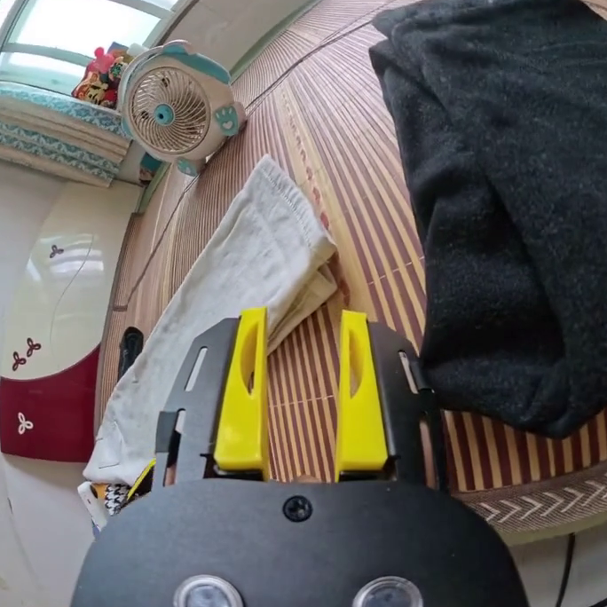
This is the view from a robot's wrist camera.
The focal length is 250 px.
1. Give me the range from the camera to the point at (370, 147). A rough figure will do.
The depth at the point at (370, 147) is 19 centimeters.
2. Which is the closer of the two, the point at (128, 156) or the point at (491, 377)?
From the camera's viewpoint, the closer of the point at (128, 156) and the point at (491, 377) is the point at (491, 377).
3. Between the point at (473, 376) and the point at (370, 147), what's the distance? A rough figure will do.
The distance of the point at (473, 376) from the point at (370, 147) is about 20 centimeters.
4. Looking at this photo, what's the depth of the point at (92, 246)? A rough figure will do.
Relative to the camera, the point at (92, 246) sits at a depth of 109 centimeters.
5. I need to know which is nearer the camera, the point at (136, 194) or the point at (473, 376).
Weighing the point at (136, 194) against the point at (473, 376) for camera distance, the nearer is the point at (473, 376).
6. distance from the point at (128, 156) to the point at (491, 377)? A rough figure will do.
Measured in 3D, the distance from the point at (128, 156) to the point at (491, 377) is 193 centimeters.
